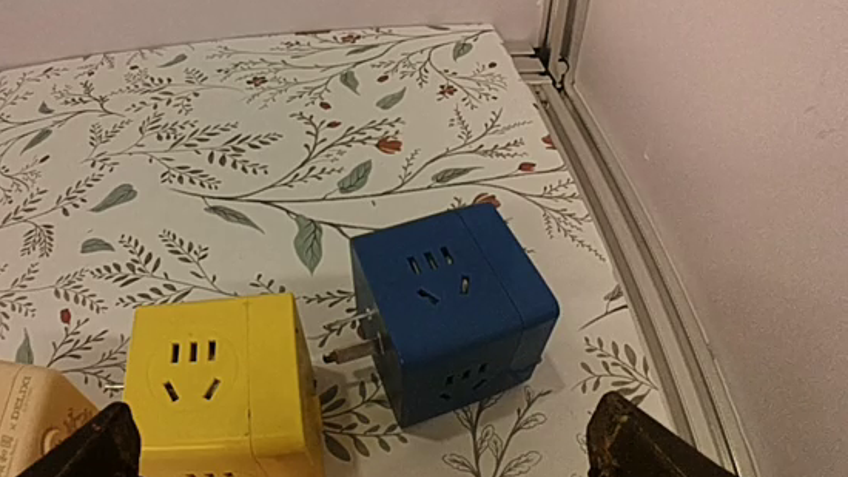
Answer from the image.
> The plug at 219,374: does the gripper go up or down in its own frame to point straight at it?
down
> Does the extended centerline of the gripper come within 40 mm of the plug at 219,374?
nope
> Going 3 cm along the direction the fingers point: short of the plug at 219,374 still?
yep
